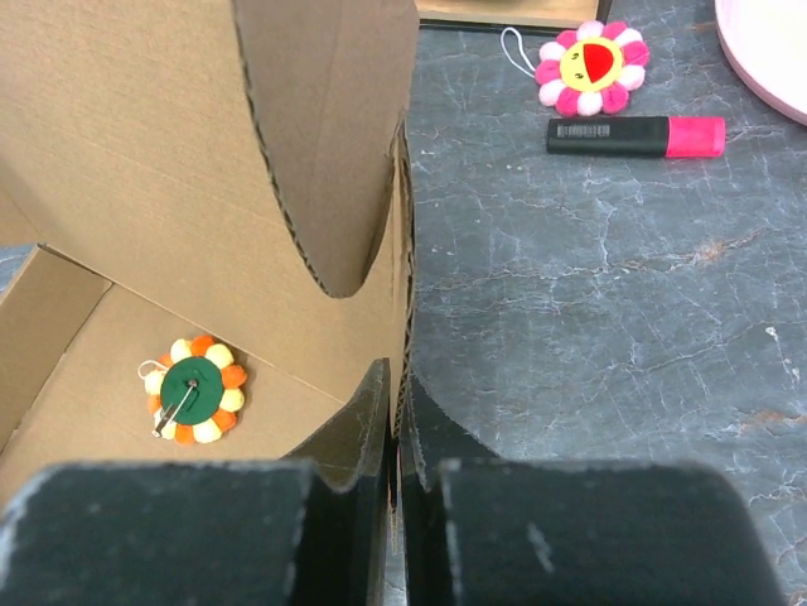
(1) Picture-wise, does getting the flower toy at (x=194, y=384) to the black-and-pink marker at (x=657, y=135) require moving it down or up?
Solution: up
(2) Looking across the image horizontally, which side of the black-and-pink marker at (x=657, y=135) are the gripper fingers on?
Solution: left
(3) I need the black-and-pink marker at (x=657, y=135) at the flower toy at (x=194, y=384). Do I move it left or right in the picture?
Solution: left
